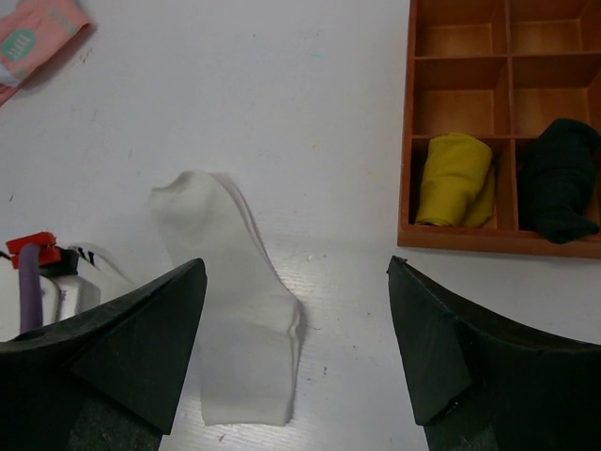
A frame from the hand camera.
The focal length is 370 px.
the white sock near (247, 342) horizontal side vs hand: Left
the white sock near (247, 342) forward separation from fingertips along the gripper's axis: 2.1 in
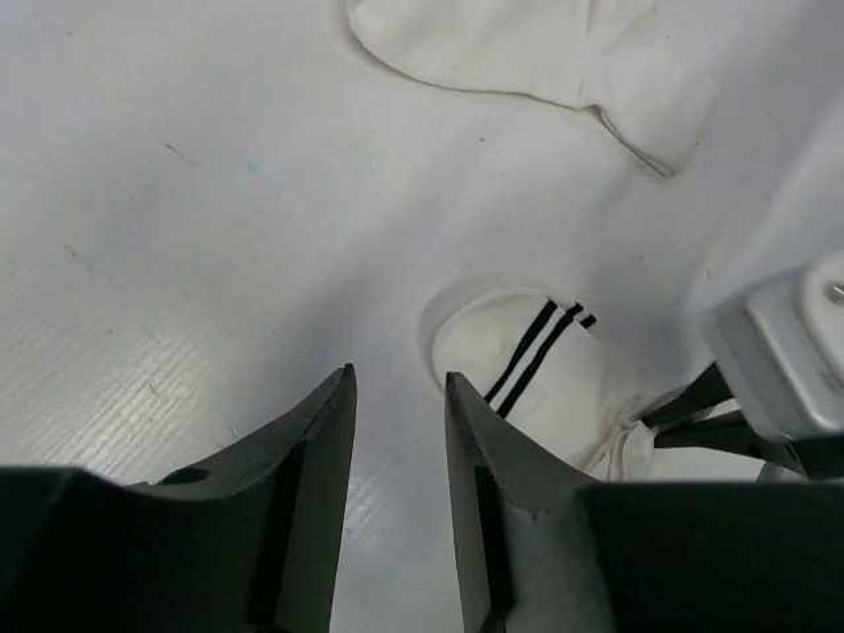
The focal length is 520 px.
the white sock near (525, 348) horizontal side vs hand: Right
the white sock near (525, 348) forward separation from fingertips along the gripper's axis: 3.6 in
